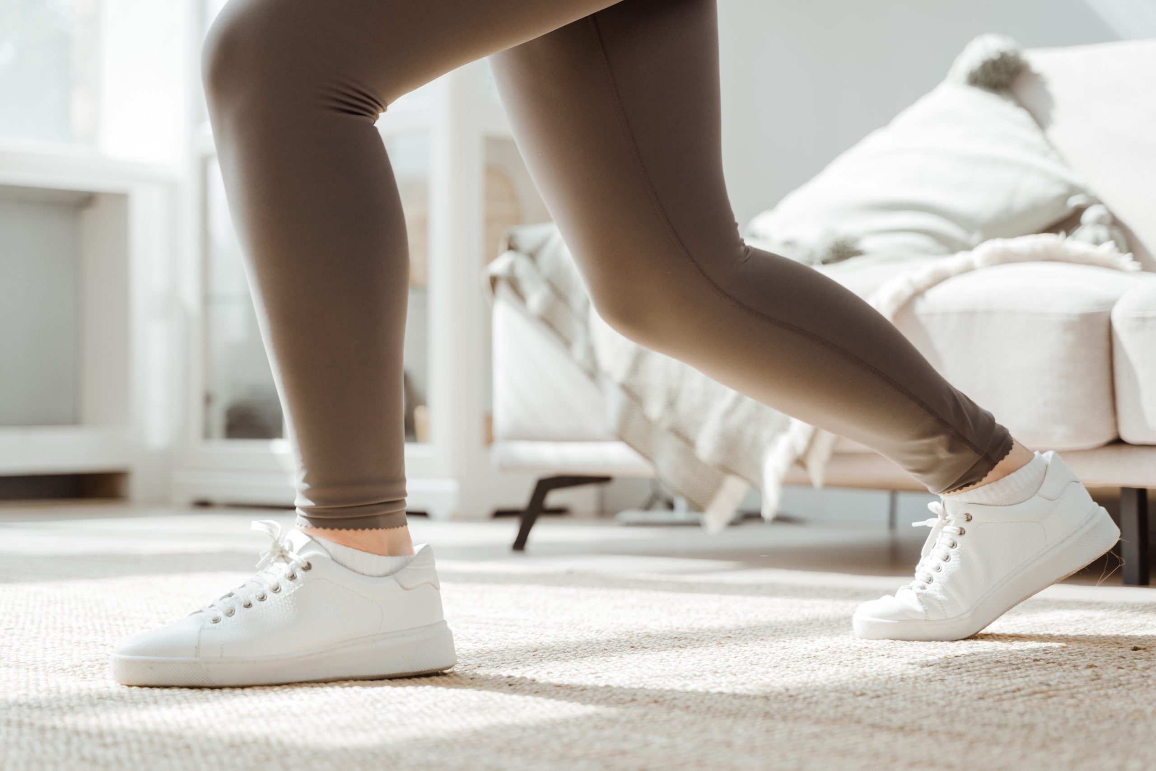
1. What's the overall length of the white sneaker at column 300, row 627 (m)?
0.27
